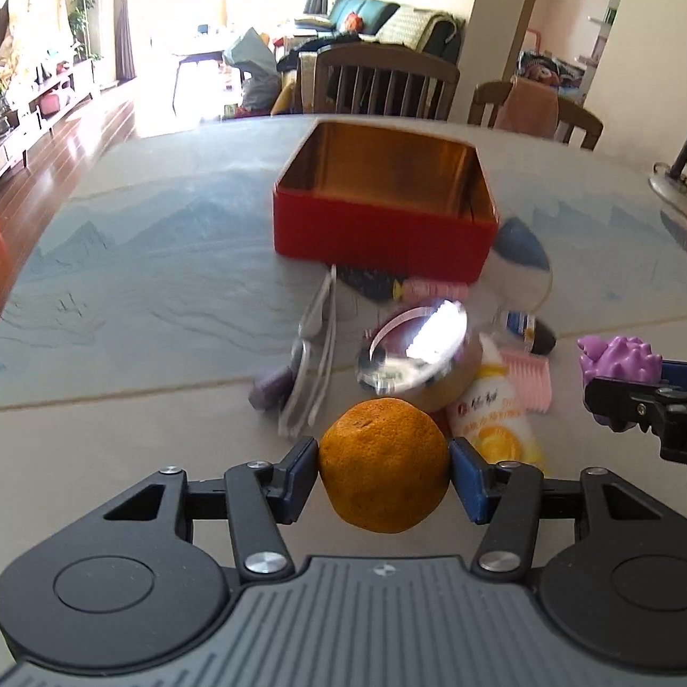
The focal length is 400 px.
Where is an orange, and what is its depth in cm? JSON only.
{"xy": [383, 455], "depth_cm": 12.5}
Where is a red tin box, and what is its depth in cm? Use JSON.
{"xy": [415, 226], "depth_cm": 28.6}
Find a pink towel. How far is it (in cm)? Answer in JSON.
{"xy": [531, 108], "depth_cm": 90.9}
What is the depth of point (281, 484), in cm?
10.2
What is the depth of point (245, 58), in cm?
169.4
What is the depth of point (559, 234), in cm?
41.8
